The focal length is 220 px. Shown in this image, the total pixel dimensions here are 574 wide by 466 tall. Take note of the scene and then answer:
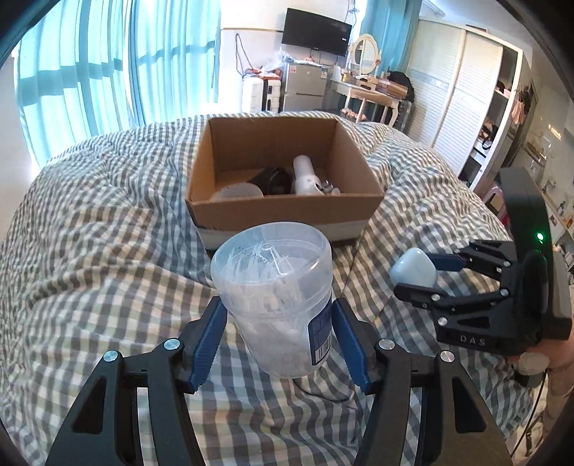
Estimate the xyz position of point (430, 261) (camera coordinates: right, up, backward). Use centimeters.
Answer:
(15.3, -1.6, -18.5)

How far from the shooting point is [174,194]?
12.97 inches

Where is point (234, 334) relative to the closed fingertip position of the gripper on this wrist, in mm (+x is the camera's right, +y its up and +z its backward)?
(-43, -51, -68)

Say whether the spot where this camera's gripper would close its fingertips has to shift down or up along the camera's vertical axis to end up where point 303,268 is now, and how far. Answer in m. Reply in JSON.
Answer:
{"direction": "up", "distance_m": 0.025}

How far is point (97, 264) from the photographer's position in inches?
6.57

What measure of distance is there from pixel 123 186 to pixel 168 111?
2.074 m

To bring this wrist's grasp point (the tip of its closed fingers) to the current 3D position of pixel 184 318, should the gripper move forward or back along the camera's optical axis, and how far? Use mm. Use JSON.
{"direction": "forward", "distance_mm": 49}

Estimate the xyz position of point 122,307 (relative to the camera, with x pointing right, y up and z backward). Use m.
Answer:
(-0.132, -0.052, -0.147)

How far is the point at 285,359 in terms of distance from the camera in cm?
10.3

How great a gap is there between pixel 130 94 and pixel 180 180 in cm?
209.2

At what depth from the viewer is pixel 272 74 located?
58.90 inches

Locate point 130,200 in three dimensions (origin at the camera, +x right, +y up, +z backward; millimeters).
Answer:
(-245, 74, -299)

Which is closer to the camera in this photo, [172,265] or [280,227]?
[280,227]

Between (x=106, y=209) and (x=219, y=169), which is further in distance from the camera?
(x=219, y=169)

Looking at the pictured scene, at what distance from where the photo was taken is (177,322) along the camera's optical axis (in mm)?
171

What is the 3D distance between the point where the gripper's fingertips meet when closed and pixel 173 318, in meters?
0.108

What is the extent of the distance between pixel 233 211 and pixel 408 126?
293.0 centimetres

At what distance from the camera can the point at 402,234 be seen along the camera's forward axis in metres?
0.284

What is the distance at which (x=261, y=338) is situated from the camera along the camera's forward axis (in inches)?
3.95

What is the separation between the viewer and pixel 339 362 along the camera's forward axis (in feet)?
0.672

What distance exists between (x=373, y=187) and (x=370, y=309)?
0.150 meters

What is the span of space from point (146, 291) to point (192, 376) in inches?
5.95

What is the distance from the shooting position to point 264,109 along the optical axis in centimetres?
165.2

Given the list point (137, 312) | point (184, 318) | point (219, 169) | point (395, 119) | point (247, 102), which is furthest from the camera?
point (395, 119)

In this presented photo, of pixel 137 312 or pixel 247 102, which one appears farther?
pixel 247 102

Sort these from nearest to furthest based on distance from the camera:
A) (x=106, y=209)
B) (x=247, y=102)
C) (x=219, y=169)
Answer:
1. (x=106, y=209)
2. (x=219, y=169)
3. (x=247, y=102)

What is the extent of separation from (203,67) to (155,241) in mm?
2236
